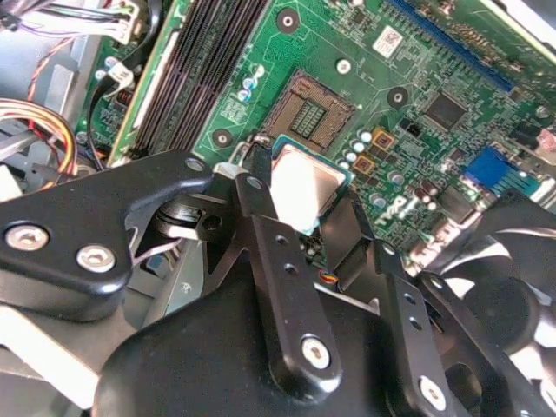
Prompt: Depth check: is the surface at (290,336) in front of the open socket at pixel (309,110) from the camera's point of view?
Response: yes

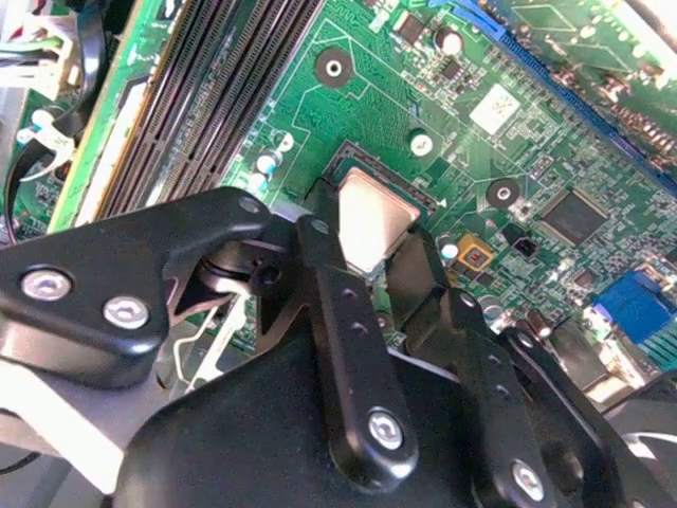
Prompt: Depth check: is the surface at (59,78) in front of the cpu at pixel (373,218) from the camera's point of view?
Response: yes

